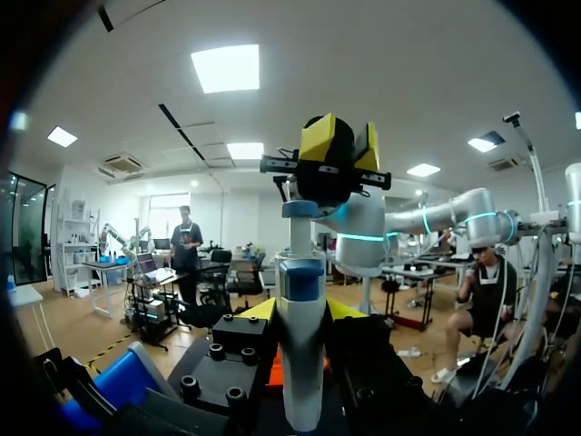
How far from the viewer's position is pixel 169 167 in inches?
126.45

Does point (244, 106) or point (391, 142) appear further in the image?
point (391, 142)

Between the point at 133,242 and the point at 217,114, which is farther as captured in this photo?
the point at 133,242

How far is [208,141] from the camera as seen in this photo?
2.508 meters

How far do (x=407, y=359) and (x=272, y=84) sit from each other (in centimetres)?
297.6

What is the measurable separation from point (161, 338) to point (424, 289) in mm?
4619

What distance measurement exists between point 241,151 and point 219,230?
2632mm

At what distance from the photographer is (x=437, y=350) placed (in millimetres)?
1296

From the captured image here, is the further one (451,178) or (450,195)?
(450,195)

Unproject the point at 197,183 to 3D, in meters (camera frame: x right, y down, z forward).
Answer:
(-2.497, -1.063, 4.152)

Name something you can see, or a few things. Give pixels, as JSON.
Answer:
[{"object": "white pipette", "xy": [300, 364]}]

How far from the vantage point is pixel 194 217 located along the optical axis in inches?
191.03

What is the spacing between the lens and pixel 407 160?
10.589 ft

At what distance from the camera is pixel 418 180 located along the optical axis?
4346 mm

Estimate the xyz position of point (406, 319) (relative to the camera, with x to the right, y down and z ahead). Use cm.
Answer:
(139.0, 120.0, 203.8)

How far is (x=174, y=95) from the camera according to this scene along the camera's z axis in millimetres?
1336

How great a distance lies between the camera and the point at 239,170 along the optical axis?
367.1 cm

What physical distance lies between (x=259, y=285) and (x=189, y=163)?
2687 mm
